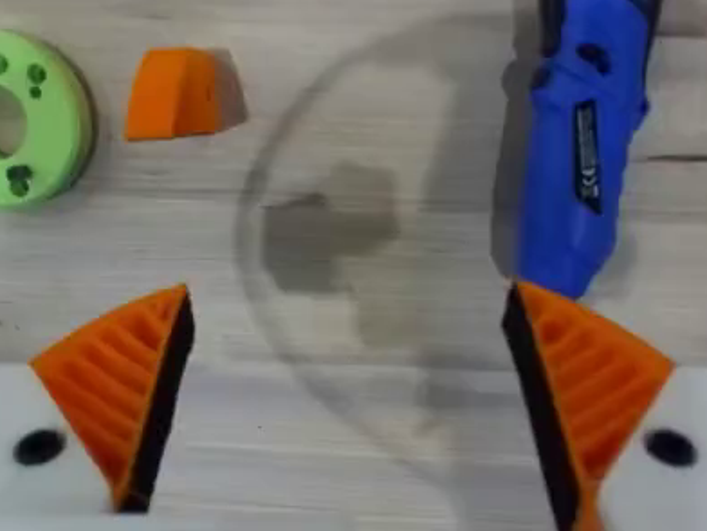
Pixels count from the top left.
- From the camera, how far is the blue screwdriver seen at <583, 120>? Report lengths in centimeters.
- 29.8 centimeters
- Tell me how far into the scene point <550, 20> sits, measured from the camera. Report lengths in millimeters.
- 307 millimeters
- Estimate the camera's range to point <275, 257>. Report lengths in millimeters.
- 359 millimeters
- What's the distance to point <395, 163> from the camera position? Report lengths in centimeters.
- 34.7 centimeters
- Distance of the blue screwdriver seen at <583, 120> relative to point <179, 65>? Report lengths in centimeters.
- 17.9 centimeters
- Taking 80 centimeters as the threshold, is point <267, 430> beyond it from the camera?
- no
